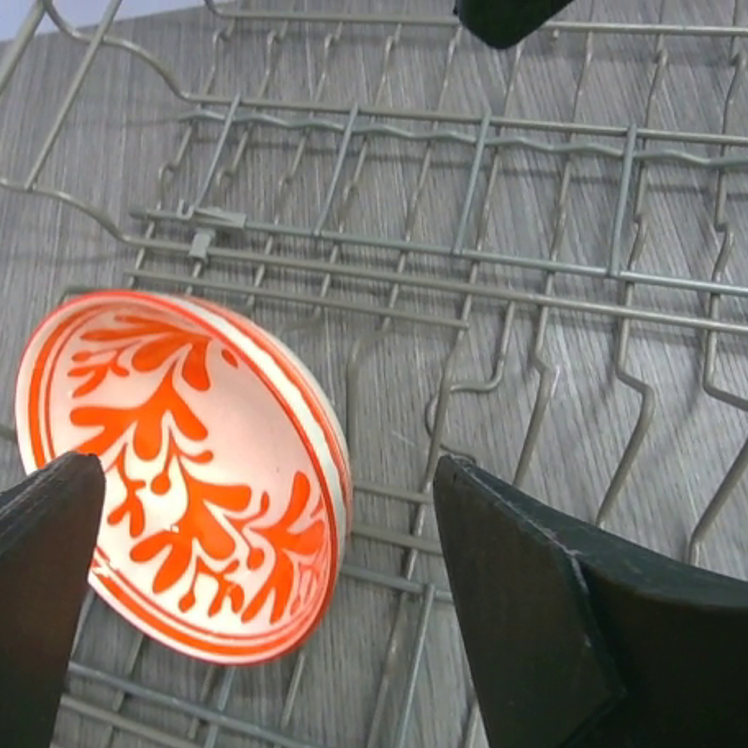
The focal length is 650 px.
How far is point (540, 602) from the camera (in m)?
0.094
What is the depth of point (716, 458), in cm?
22.0
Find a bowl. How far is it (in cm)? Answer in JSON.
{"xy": [186, 474], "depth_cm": 22.9}
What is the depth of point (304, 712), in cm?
21.2
